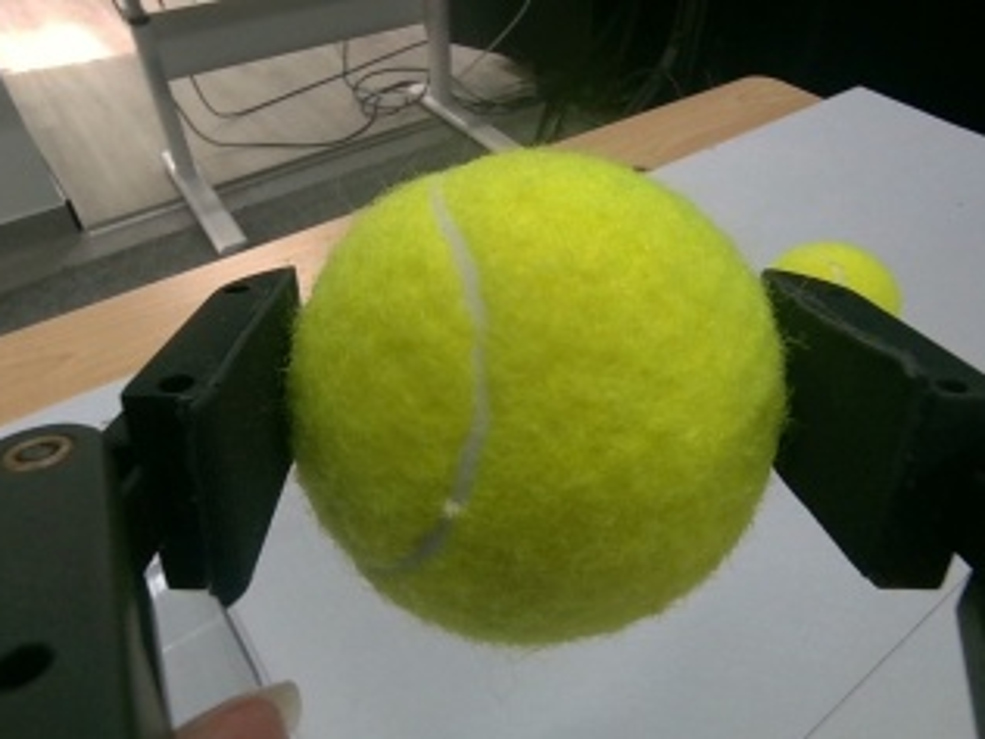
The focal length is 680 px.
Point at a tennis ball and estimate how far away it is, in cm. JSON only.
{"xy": [534, 397], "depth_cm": 7.8}
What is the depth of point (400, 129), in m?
2.035
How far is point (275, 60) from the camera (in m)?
2.371
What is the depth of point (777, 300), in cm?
10.2
